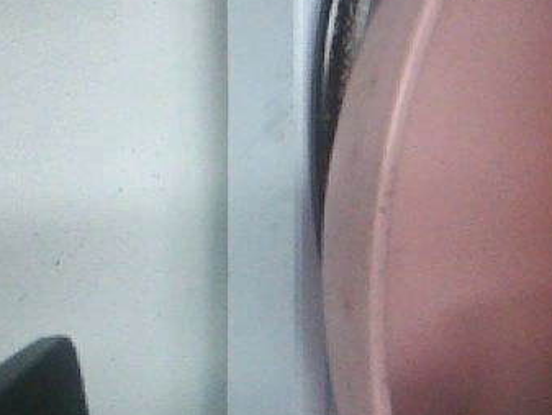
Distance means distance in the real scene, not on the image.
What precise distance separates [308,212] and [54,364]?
62 millimetres

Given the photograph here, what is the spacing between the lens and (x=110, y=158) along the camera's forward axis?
0.185 m

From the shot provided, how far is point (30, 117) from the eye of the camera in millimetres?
175

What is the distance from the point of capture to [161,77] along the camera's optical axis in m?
0.189

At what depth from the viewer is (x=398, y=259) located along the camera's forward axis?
16.3 centimetres

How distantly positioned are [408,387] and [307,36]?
2.91 inches

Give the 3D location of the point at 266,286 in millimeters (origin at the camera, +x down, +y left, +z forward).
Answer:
(16, 2, 169)

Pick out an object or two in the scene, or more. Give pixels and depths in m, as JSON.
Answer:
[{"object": "pink plate", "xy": [498, 132], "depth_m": 0.175}]

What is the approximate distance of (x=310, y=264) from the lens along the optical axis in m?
0.161

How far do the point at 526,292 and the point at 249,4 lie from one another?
9.0cm

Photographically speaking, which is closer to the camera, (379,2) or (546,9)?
(379,2)

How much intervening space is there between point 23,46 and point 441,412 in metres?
0.115

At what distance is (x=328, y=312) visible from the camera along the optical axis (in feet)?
0.461

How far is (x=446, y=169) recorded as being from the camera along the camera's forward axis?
0.551ft

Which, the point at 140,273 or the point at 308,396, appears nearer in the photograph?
the point at 308,396

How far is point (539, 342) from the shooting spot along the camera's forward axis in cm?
18.9

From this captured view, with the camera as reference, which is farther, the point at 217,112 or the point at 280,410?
the point at 217,112

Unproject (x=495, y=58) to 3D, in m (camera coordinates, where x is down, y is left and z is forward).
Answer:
(-0.032, -0.047, 0.171)
